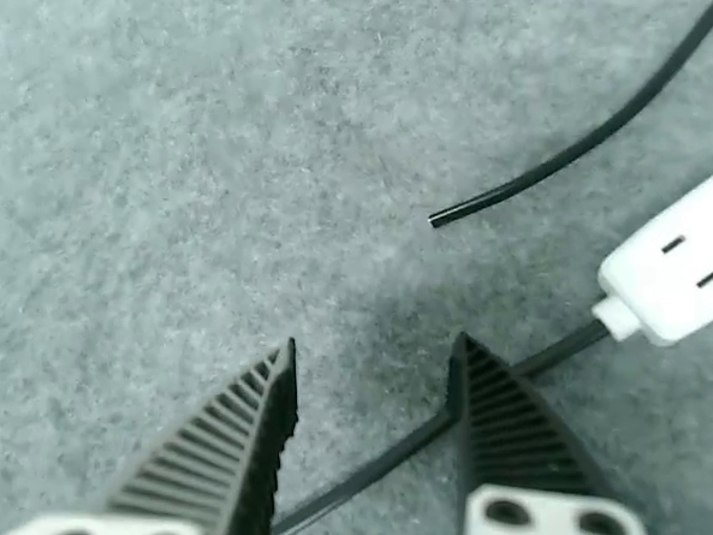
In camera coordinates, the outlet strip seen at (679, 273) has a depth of 0.142 m.
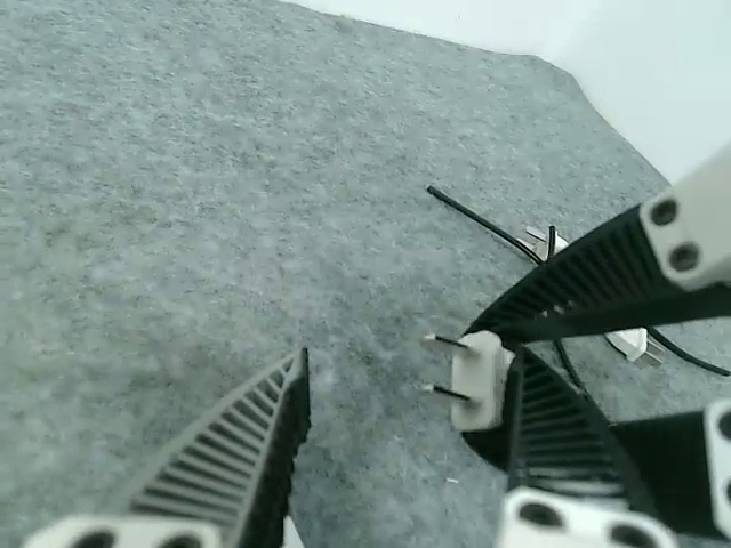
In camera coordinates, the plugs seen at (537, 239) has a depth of 0.369 m.
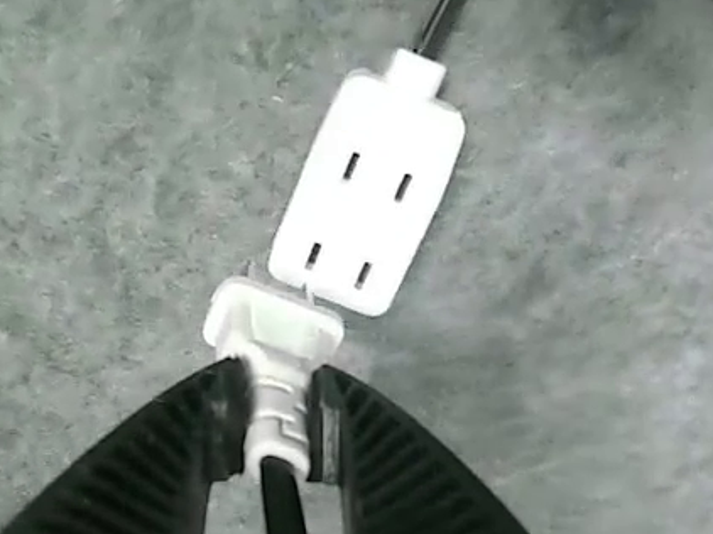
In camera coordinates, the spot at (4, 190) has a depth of 0.187 m.
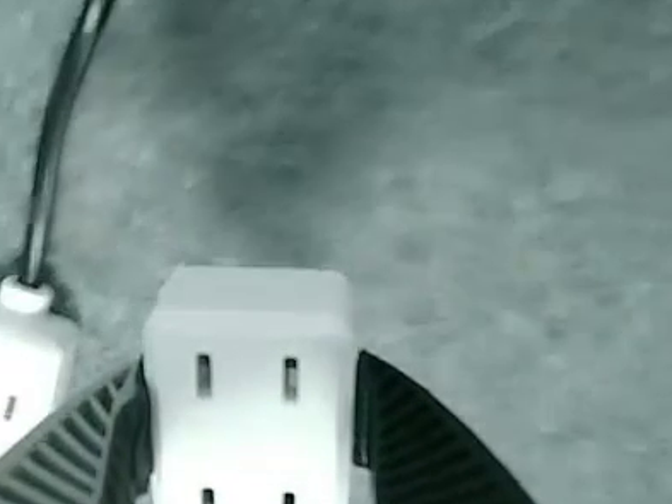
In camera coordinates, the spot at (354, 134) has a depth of 0.169 m.
